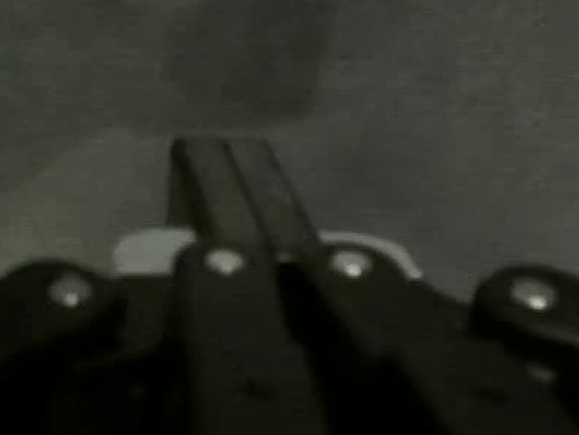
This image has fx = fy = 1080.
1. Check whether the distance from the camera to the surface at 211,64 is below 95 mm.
no
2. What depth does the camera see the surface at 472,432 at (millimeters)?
Around 100 mm.
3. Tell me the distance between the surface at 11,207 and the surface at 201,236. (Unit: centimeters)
Somewhere around 9.5 cm.
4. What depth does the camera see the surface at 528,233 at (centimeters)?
It's roughly 25.9 cm from the lens.
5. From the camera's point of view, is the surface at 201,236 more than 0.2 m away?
no
